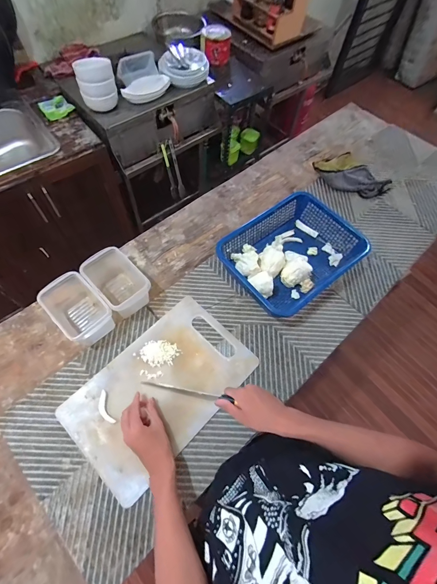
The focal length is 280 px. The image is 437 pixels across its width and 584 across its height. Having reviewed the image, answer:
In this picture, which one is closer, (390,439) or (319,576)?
(319,576)

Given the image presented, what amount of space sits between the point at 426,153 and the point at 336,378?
1.149m

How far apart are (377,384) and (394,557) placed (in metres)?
1.624

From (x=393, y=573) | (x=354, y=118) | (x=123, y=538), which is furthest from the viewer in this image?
(x=354, y=118)

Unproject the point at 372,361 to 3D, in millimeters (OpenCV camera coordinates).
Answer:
(913, 413, 1686)

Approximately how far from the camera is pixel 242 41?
1477 mm

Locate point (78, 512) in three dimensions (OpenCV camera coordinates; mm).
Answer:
(-264, 418, 511)

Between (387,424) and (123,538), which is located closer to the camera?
(123,538)

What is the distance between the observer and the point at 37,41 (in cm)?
125.2

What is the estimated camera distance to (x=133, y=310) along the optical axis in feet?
2.307

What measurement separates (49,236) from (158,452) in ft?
3.904

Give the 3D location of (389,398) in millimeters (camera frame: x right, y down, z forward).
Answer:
(955, 601, 1589)

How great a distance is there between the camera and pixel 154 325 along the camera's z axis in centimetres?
68.1

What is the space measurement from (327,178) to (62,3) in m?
1.387

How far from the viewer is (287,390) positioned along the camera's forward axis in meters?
0.635

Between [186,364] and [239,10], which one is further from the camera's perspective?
[239,10]

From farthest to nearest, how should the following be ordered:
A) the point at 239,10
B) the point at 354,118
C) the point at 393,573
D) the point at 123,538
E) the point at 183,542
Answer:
the point at 239,10, the point at 354,118, the point at 123,538, the point at 183,542, the point at 393,573

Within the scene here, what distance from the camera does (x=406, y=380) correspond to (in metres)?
1.669

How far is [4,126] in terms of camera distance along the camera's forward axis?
1.209 m

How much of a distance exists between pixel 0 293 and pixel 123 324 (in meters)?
1.046

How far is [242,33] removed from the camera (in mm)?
1454

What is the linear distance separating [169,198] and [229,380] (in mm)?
1248

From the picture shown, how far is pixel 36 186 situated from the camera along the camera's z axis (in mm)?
1083
